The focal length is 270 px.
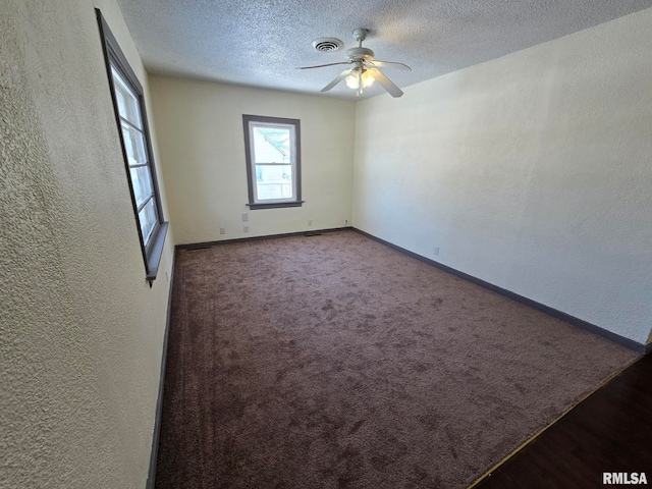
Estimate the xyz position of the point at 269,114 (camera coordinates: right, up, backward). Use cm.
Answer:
(-90, 206, -434)

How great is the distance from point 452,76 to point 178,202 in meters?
4.06

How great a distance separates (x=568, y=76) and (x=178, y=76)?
4.29m

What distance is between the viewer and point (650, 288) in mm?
2041

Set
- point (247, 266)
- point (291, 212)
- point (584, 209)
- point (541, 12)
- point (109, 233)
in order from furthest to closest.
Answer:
point (291, 212) → point (247, 266) → point (584, 209) → point (541, 12) → point (109, 233)

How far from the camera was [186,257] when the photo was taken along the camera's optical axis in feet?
12.9

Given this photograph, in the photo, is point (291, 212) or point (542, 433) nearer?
point (542, 433)

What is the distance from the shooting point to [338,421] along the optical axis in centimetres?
153

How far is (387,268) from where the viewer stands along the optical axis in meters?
3.71

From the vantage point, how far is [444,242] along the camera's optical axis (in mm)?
3643

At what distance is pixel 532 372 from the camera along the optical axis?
6.26 feet

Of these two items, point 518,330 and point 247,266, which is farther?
point 247,266

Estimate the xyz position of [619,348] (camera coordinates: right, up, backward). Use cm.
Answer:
(233, -83, -217)

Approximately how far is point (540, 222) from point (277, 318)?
104 inches

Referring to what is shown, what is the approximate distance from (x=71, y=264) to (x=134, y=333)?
66 centimetres

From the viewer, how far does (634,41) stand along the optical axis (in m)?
1.96

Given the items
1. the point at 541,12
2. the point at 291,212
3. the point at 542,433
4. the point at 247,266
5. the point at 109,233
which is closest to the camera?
the point at 109,233

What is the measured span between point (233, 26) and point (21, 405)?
2695 mm

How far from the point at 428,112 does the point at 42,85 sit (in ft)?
12.6

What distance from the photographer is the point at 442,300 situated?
289 cm

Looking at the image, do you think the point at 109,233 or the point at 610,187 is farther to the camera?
the point at 610,187

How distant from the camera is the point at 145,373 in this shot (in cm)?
132

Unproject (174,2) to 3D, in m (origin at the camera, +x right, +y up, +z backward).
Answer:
(-1.06, 1.69, -1.91)
